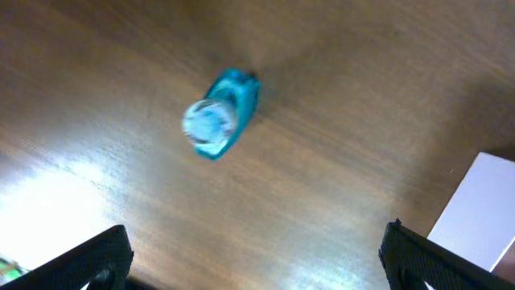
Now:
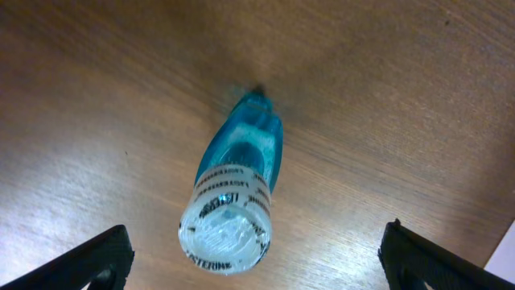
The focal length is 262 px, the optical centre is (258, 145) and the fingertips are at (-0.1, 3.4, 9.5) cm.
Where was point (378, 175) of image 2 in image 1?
[342, 148]
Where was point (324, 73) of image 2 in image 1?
[301, 66]
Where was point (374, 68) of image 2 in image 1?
[341, 64]
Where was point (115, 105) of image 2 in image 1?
[144, 77]
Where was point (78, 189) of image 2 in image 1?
[110, 142]
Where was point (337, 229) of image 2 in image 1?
[308, 192]
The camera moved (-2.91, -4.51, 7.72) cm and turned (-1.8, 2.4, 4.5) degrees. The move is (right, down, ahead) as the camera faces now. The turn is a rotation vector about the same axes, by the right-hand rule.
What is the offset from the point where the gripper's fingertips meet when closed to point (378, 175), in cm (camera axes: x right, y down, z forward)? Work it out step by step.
Match in image 1: (342, 148)
Lens distortion: small
Corrected for the turn = (342, 148) rotated by (1.8, -2.4, -4.5) degrees = (330, 134)
Shift in x = 330 − 378 = -48 px
Pixels from centre = 330 − 258 = 72 px
Depth = (focal length × move right − pixels from centre × move ahead) / shift = (262 × (-2.91) − 72 × 7.72) / (-48) = (-762.42 − 555.84) / (-48) = -1318.26 / (-48) = 27.5 cm
Right of the camera = (x − centre x) × depth / focal length = (378 − 258) × 27.5 / 262 = 12.6 cm
Down from the camera = (y − centre y) × depth / focal length = (175 − 145) × 27.5 / 262 = 3.1 cm
Offset = (right, down, depth) − fingertips = (12.6, 3.1, 27.5) − (-0.1, 3.4, 9.5) = (12.7, -0.3, 18.0) cm
Between the fingers? no
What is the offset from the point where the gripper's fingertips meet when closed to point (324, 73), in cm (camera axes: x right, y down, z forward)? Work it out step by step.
Match in image 1: (301, 66)
Lens distortion: small
Corrected for the turn = (301, 66) rotated by (1.8, -2.4, -4.5) degrees = (284, 55)
Shift in x = 284 − 324 = -40 px
Pixels from centre = 284 − 258 = 26 px
Depth = (focal length × move right − pixels from centre × move ahead) / shift = (262 × (-2.91) − 26 × 7.72) / (-40) = (-762.42 − 200.72) / (-40) = -963.14 / (-40) = 24.1 cm
Right of the camera = (x − centre x) × depth / focal length = (324 − 258) × 24.1 / 262 = 6.1 cm
Down from the camera = (y − centre y) × depth / focal length = (73 − 145) × 24.1 / 262 = -6.6 cm
Offset = (right, down, depth) − fingertips = (6.1, -6.6, 24.1) − (-0.1, 3.4, 9.5) = (6.2, -10.0, 14.6) cm
Between the fingers? no
